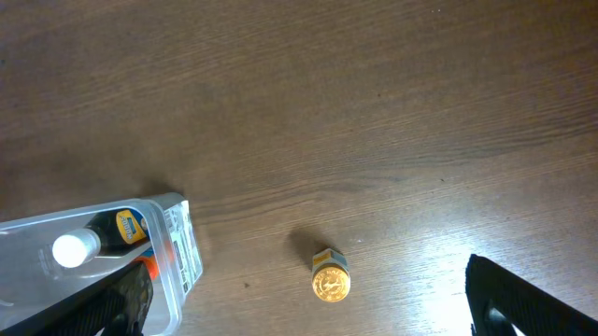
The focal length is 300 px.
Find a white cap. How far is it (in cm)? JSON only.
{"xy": [76, 247], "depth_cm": 25.5}
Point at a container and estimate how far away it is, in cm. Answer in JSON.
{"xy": [38, 283], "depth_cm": 38.9}
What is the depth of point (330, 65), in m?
0.341
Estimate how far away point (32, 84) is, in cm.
36.2
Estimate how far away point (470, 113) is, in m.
0.337
